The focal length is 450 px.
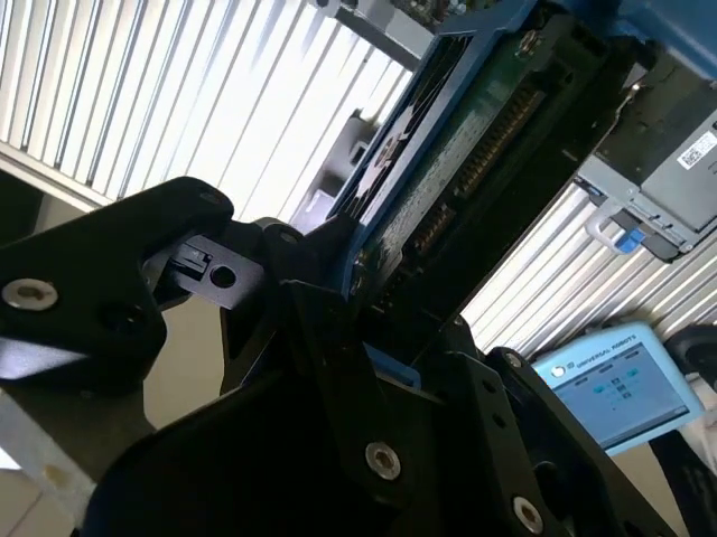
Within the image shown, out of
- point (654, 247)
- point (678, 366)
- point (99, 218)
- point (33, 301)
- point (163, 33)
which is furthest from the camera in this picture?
point (678, 366)

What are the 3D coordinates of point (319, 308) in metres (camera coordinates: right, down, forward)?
(-0.008, 0.009, 0.093)

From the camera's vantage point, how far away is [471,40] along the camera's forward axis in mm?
128

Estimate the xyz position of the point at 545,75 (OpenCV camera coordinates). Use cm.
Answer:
(4.0, -4.1, 9.4)

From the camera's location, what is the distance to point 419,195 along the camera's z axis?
0.381 ft

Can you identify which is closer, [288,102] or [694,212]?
[694,212]

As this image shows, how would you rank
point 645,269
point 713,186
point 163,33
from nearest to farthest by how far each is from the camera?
point 713,186
point 163,33
point 645,269

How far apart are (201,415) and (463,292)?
7.1cm

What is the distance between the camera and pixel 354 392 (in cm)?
7.7

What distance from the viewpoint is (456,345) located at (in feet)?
0.40

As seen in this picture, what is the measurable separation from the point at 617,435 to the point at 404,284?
0.70 m

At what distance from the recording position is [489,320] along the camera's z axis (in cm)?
59.7

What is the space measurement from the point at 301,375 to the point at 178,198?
53mm

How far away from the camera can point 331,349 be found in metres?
0.08

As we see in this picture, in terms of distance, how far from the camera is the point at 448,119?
0.12 meters

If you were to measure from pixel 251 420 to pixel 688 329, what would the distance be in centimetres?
69.4

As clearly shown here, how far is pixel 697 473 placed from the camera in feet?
3.09

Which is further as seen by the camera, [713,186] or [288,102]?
[288,102]

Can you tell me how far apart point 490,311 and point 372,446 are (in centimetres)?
55.1

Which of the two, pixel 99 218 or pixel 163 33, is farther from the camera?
pixel 163 33

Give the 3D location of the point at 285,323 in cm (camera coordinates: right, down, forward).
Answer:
(-1.4, 1.2, 9.0)

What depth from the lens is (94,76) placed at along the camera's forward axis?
19.42 inches

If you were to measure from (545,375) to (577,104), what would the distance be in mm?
565
